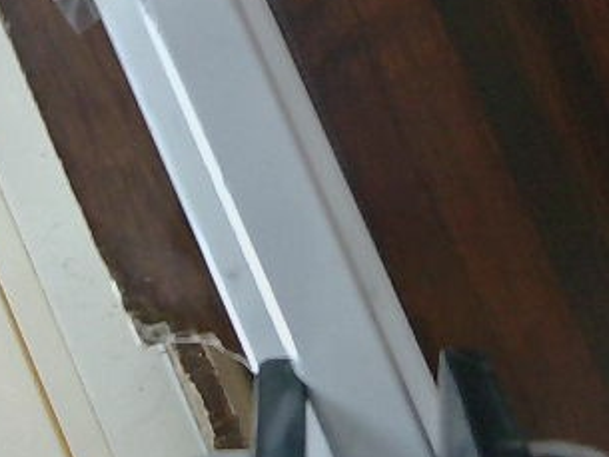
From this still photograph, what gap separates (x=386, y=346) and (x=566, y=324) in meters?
0.077

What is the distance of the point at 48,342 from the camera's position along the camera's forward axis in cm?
28.7

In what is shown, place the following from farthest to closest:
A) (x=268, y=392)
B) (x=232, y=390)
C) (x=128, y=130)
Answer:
(x=232, y=390), (x=128, y=130), (x=268, y=392)

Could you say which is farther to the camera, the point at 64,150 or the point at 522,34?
the point at 522,34

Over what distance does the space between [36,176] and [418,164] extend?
14.1 centimetres

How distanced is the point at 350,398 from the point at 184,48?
6.1 cm

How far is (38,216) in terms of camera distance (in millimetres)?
287

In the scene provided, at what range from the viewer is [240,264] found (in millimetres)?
160

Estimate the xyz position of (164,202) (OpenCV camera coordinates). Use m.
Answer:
(-0.028, -0.005, 0.189)

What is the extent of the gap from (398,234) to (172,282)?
0.156ft

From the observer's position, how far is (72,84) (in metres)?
0.187

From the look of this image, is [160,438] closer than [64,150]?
No

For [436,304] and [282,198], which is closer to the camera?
[282,198]

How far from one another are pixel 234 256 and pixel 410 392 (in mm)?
37

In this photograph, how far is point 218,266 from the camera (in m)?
0.162

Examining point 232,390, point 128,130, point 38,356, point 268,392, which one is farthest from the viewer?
point 38,356

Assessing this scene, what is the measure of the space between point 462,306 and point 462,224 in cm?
1.8

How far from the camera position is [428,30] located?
0.191 meters

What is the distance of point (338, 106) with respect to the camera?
190 mm

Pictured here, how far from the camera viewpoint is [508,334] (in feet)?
0.675

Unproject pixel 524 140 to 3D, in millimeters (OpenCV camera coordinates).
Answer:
(69, -28, 292)

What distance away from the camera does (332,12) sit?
0.188m

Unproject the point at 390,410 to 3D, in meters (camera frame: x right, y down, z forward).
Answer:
(0.013, 0.028, 0.149)
